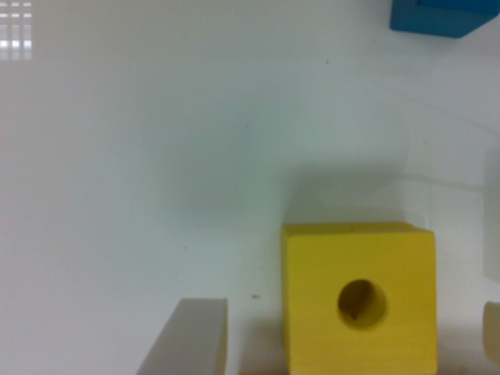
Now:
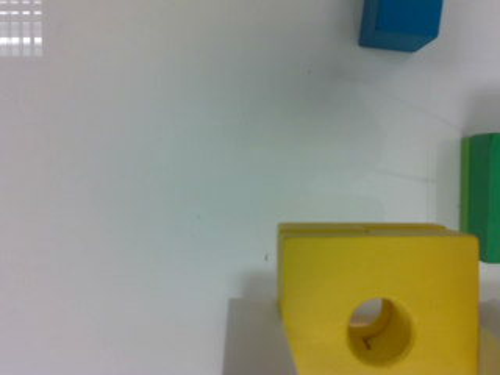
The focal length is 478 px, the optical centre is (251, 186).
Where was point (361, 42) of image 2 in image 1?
[394, 25]
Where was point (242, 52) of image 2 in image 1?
[243, 37]
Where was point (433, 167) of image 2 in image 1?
[483, 184]
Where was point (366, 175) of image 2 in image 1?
[398, 194]
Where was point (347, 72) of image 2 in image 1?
[375, 63]
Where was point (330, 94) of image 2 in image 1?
[353, 91]
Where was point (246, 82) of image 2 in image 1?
[246, 74]
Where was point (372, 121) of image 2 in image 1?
[407, 124]
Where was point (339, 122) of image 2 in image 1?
[365, 126]
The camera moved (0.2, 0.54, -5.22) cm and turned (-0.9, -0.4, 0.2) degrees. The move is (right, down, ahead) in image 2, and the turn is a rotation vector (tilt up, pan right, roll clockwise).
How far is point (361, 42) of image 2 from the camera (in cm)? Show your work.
Same point in image 1: (394, 25)
Lens distortion: small
Corrected for the turn = (394, 25) rotated by (0.9, 0.4, -0.2) degrees = (398, 16)
Shift in x = 398 - 361 = 37 px
Pixels from centre = 398 - 251 = 147 px
Depth = (focal length · move right - pixels from centre · move ahead) / shift = (478 · 0.2 - 147 · (-5.22)) / 37 = (95.6 - (-767.34)) / 37 = 862.94 / 37 = 23.3 cm
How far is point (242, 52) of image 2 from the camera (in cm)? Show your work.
Same point in image 1: (243, 37)
Lens distortion: small
Corrected for the turn = (243, 37) rotated by (0.9, 0.4, -0.2) degrees = (246, 29)
Shift in y = 29 - 52 = -23 px
Pixels from centre = 29 - 186 = -157 px
Depth = (focal length · move down - pixels from centre · move ahead) / shift = (478 · 0.54 - (-157) · (-5.22)) / (-23) = (258.12 - 819.54) / (-23) = -561.42 / (-23) = 24.4 cm
